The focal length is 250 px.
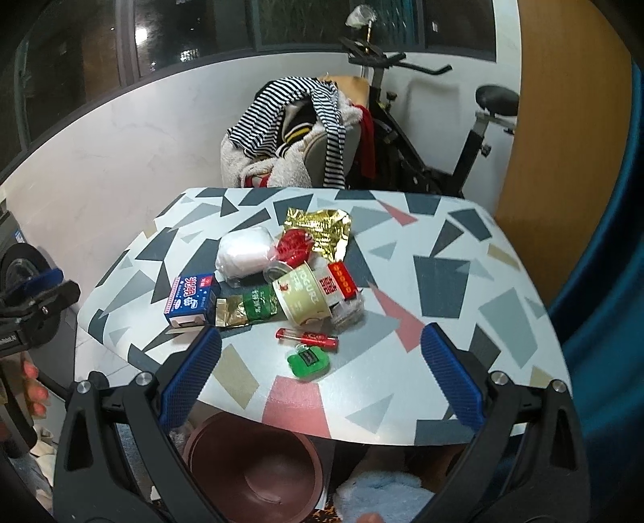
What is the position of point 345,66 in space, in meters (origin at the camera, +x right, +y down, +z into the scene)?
(0.146, -1.218, 1.219)

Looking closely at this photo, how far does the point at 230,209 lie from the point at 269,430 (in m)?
0.580

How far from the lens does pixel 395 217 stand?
55.0 centimetres

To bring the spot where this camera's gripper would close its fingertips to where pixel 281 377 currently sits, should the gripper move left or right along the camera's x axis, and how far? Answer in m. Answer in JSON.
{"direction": "left", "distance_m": 0.054}

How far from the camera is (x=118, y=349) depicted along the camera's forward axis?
0.313 m

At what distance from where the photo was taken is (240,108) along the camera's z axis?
106.4 centimetres

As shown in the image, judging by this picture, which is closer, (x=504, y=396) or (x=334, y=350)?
(x=504, y=396)

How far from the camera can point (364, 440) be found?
0.732ft

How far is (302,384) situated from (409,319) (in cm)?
17.7

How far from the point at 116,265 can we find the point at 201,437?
475mm

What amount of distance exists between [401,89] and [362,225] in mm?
1182

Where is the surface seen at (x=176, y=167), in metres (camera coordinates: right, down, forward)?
(-0.735, -0.460, 1.034)

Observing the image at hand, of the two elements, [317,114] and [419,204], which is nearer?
[419,204]

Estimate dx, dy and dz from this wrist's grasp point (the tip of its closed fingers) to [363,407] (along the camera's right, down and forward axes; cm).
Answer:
(4.7, 13.9, 12.1)

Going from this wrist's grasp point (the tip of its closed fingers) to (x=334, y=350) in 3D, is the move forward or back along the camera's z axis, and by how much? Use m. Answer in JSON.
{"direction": "forward", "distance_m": 0.185}

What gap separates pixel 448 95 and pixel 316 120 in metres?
0.748

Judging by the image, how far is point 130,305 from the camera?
1.274ft

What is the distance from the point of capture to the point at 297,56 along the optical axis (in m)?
1.037

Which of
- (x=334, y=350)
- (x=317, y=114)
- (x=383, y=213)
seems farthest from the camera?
(x=317, y=114)

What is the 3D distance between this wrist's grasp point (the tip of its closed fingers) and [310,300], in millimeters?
175

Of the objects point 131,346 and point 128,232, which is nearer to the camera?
point 131,346

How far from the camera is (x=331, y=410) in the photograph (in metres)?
0.252

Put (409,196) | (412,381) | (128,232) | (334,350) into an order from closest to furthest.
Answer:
(412,381) → (334,350) → (409,196) → (128,232)

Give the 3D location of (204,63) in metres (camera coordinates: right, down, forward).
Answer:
(-0.585, -0.965, 0.837)

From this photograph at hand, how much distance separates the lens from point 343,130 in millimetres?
816

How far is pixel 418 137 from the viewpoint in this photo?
124.0 cm

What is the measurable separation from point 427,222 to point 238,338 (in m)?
0.456
